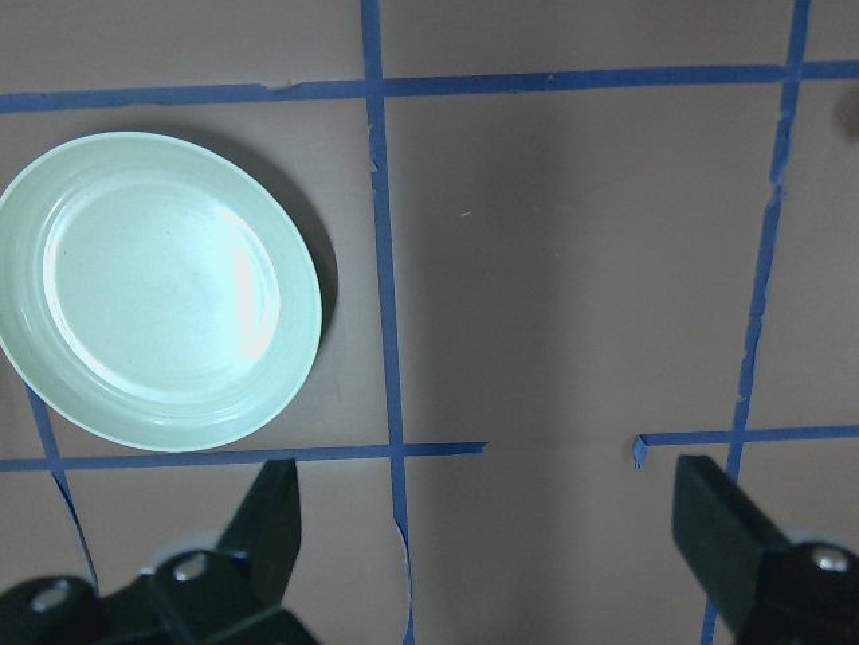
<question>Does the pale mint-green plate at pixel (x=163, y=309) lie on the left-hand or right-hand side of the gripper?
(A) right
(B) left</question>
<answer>B</answer>
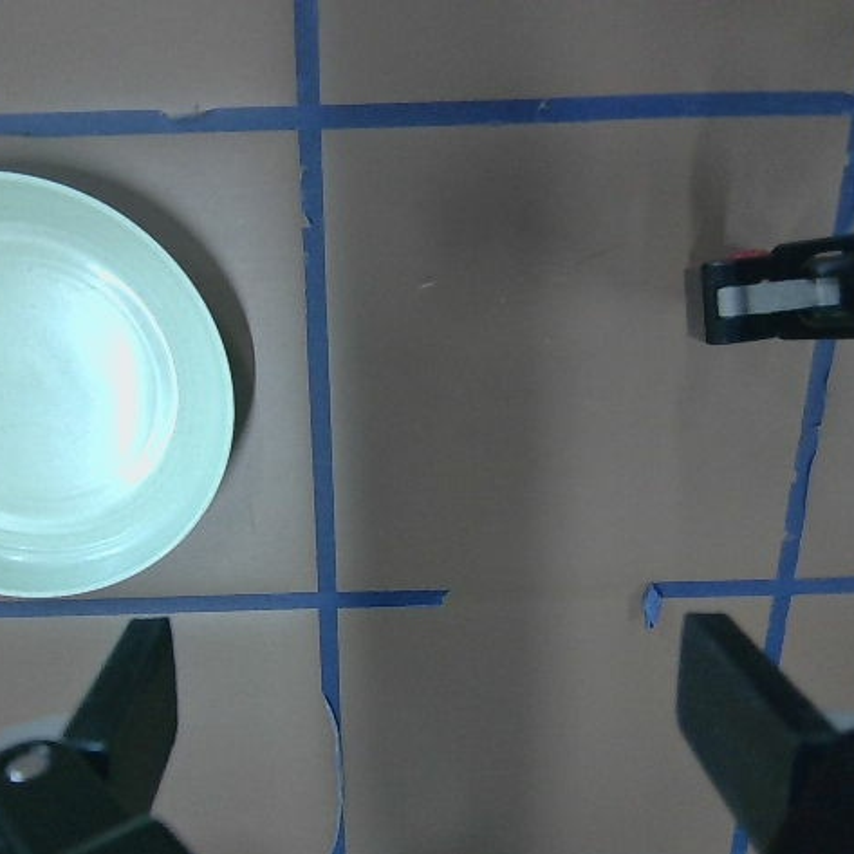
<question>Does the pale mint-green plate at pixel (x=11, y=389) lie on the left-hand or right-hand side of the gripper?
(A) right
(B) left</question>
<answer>B</answer>
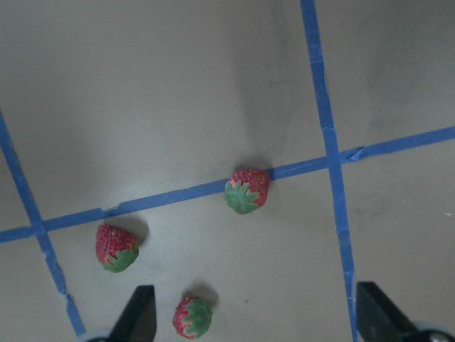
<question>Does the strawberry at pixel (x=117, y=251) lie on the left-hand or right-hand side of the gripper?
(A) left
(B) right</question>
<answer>A</answer>
